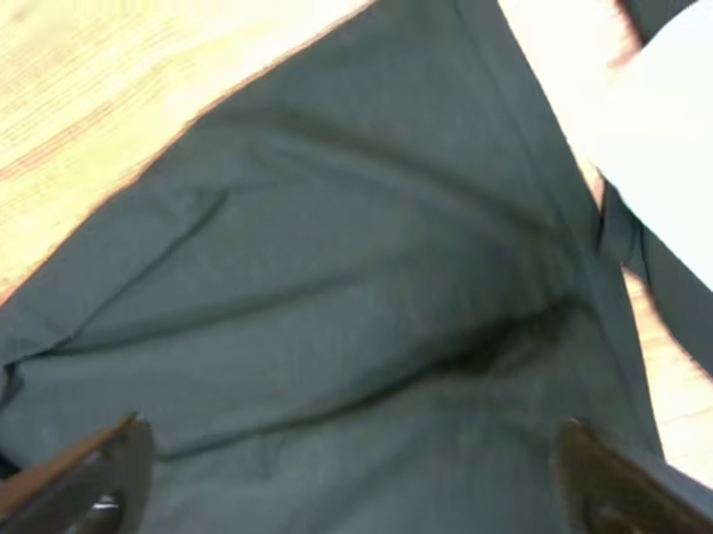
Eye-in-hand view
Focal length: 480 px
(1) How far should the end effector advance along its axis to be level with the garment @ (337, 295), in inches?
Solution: Around 7.0 inches to go.
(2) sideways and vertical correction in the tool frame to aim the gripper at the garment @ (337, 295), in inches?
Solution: Move 0.4 inches to the left and 2.5 inches down.
